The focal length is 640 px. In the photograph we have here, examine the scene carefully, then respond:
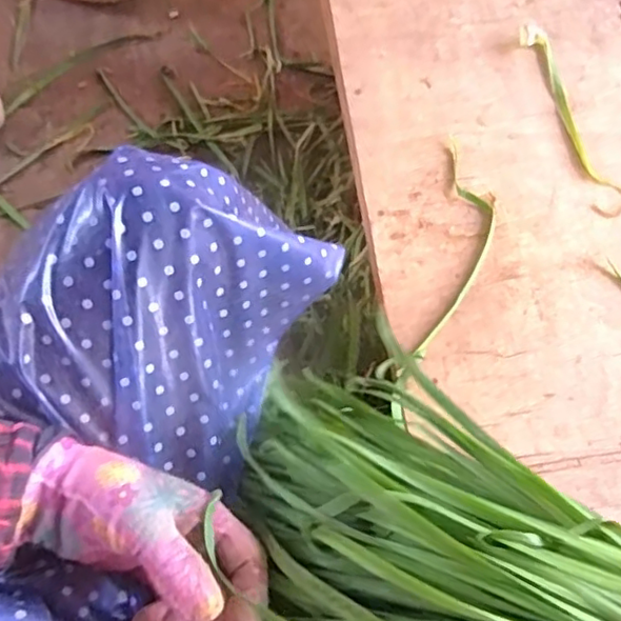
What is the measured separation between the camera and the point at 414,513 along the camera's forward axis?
316 mm

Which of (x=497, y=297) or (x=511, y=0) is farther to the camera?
(x=511, y=0)

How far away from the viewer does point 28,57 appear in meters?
0.940

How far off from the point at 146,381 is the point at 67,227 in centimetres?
9.6

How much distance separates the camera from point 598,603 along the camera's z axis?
0.270m

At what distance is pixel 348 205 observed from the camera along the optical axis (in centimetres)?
75.0

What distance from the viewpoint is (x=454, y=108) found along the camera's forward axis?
1.835 ft

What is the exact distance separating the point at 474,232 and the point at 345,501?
0.275 m

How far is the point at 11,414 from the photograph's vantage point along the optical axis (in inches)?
14.83

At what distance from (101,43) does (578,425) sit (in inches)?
32.05

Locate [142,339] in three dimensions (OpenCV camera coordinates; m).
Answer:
(-0.091, 0.016, 0.373)

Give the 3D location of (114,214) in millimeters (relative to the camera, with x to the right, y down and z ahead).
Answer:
(-103, -52, 359)

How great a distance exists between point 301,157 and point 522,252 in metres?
0.403

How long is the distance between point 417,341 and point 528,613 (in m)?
0.243

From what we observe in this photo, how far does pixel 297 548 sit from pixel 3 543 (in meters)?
0.148

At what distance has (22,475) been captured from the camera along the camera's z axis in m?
0.339

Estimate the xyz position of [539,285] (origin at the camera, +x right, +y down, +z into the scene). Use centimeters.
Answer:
(19.1, -2.0, 50.2)

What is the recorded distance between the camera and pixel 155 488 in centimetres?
34.9

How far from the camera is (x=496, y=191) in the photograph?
0.531 m
